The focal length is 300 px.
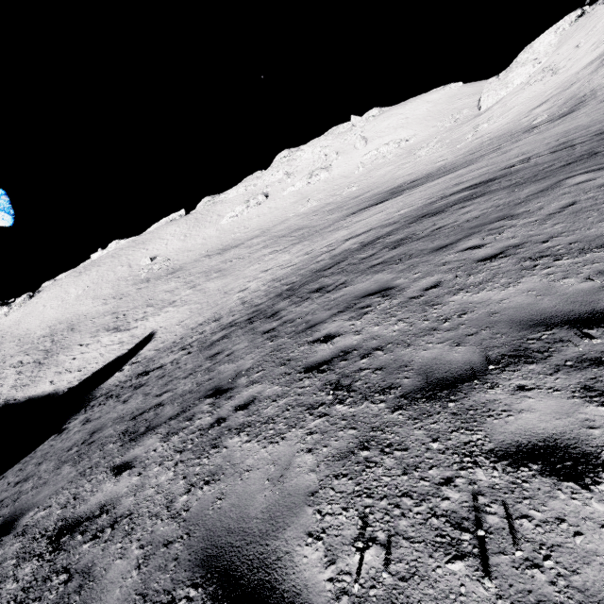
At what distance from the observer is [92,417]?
1273 cm

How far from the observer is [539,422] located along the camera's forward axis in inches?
94.7

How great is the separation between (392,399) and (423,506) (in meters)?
1.27

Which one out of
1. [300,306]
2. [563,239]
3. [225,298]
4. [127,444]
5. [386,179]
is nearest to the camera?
[563,239]

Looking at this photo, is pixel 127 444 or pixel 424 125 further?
pixel 424 125

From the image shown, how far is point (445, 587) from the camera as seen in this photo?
5.65 ft

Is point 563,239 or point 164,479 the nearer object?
point 164,479

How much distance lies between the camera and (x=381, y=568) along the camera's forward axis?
193 cm

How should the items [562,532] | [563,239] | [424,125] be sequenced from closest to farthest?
[562,532], [563,239], [424,125]

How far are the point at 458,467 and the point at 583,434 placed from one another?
0.91 m

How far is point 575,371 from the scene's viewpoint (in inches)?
106

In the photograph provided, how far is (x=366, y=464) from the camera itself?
269cm

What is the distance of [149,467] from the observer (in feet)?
15.2

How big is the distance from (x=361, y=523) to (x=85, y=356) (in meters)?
38.6

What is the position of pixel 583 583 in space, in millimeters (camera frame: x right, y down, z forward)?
(1431, 1431, 1534)

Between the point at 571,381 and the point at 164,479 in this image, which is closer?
the point at 571,381

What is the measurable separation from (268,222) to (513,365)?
6039 centimetres

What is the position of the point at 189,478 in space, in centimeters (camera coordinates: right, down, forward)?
(-144, 224, 384)

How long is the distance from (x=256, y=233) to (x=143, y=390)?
159 feet

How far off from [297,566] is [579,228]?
22.7ft

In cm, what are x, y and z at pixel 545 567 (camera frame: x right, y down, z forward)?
(132, 144, 164)

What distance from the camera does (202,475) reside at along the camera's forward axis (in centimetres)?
376

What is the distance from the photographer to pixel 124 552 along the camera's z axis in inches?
124
